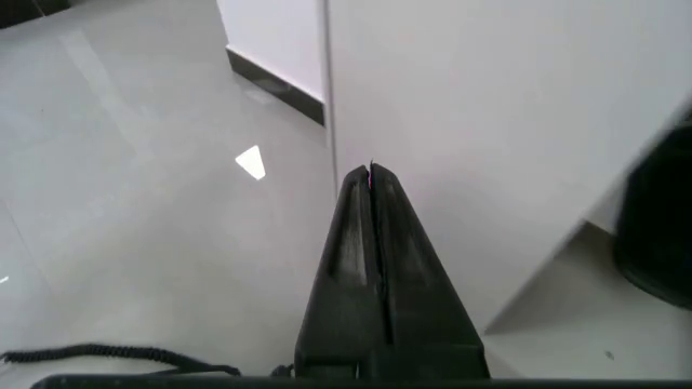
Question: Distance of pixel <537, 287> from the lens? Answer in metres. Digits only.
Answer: 0.419

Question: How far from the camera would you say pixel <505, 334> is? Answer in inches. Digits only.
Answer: 15.0

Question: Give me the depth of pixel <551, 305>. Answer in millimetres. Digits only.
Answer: 403

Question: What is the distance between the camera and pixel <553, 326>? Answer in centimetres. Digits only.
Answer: 38.9

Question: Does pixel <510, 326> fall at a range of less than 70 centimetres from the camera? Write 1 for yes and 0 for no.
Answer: 1

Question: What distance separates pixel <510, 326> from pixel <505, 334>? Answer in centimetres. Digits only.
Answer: 1.2

